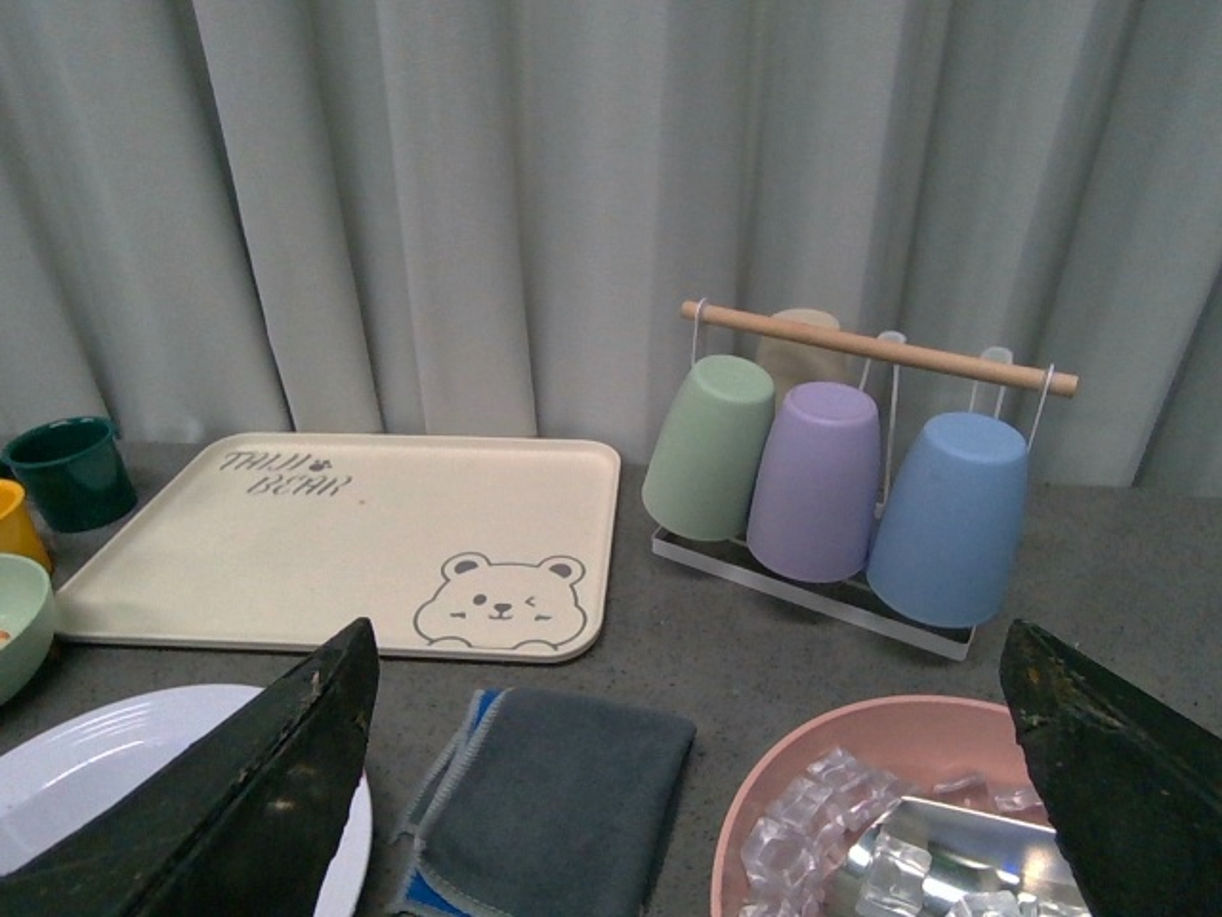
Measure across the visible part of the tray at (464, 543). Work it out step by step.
True size: about 39.3 cm
Opposite edges: (118, 531), (610, 553)
Size in pixels = sqrt((610 - 118)^2 + (553 - 531)^2) = 492 px
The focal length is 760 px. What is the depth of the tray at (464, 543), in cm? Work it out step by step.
Depth = focal length * true size / size in pixels = 760 * 39.3 / 492 = 60.7 cm
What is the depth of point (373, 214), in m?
0.62
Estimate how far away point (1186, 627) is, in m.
0.51
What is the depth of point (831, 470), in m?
0.43
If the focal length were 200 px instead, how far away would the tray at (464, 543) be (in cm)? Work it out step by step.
Depth = focal length * true size / size in pixels = 200 * 39.3 / 492 = 16.0 cm
